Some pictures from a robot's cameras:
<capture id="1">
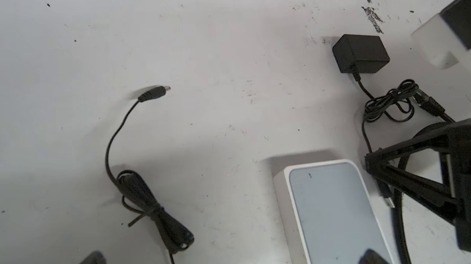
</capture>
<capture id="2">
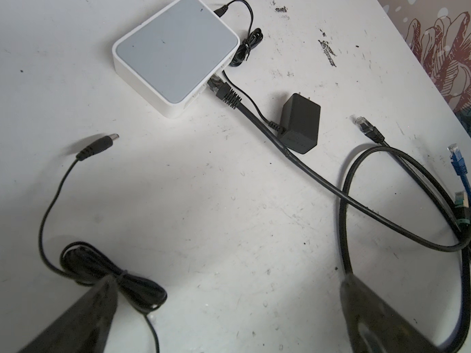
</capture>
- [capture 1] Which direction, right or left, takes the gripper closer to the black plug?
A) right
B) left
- B) left
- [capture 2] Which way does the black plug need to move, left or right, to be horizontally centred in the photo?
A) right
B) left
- A) right
